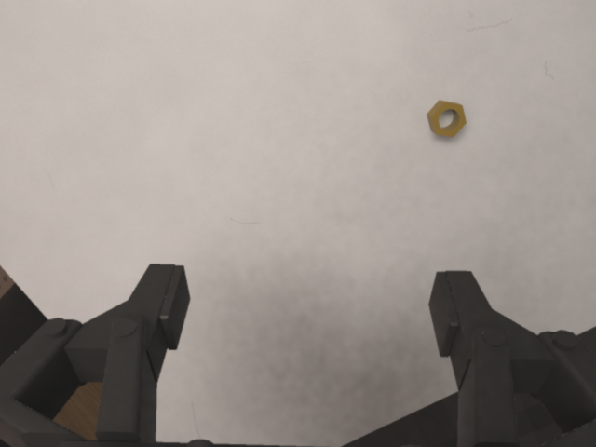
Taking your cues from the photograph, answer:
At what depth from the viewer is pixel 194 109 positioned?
19.6 cm

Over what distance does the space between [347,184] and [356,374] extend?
99 mm

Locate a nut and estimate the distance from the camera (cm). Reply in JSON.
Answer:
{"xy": [453, 125], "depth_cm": 20.1}

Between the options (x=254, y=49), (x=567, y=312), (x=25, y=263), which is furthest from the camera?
(x=567, y=312)

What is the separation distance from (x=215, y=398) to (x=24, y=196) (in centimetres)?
12.7

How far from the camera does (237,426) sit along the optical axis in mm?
255

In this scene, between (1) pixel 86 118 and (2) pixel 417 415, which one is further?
(2) pixel 417 415

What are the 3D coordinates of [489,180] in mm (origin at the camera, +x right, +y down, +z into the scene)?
(82, -19, 215)

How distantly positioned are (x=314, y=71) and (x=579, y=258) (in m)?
0.151

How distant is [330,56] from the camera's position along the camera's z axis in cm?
19.2

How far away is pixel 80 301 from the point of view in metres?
0.223

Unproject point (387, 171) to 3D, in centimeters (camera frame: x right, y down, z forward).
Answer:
(3.8, -2.2, 21.1)

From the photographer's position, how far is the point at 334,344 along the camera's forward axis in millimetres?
241

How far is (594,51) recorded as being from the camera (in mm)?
198

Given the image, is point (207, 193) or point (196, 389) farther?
point (196, 389)

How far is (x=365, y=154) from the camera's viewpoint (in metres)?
0.207

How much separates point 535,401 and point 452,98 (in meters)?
0.170

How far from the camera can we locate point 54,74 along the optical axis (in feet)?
0.617
